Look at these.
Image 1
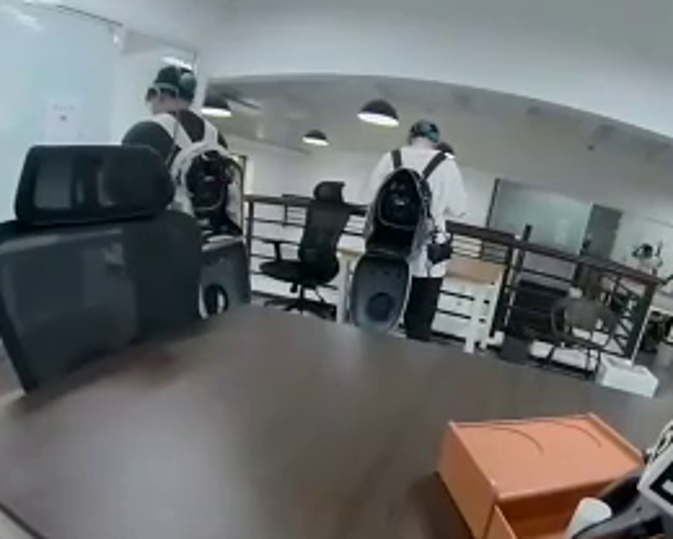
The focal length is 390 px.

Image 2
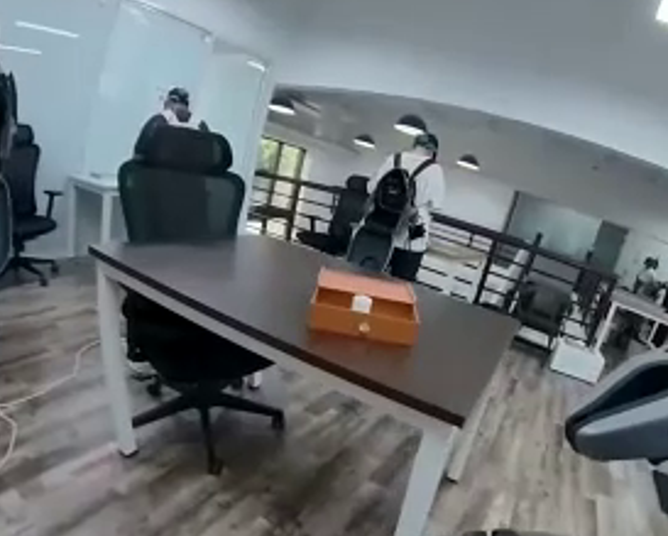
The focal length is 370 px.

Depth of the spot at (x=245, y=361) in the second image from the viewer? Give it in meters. Around 1.37 m.
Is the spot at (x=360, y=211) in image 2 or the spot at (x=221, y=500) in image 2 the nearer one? The spot at (x=221, y=500) in image 2.
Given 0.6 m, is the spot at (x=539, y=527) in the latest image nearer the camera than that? No.
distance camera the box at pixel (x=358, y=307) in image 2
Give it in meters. Around 0.89 m.
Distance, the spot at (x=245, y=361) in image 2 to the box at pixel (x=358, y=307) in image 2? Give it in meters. Around 0.66 m.
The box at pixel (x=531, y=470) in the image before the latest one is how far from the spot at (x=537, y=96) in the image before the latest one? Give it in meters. Around 3.43 m.
